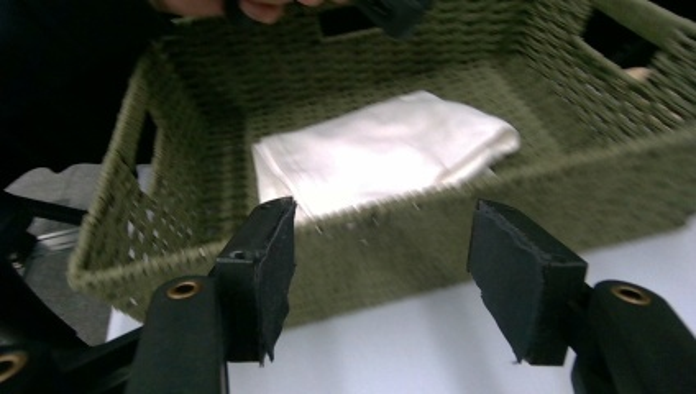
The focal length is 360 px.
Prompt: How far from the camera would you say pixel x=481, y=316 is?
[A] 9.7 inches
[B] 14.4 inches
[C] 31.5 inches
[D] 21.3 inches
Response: A

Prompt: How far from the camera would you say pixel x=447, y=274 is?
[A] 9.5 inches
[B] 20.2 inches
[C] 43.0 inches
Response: A

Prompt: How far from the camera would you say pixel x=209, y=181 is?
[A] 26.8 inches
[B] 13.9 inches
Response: B

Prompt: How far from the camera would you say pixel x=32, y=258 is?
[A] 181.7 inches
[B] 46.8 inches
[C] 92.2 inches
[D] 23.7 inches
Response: B

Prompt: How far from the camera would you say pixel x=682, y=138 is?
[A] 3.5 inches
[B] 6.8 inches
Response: B

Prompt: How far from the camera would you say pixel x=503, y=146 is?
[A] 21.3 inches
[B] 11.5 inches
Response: B

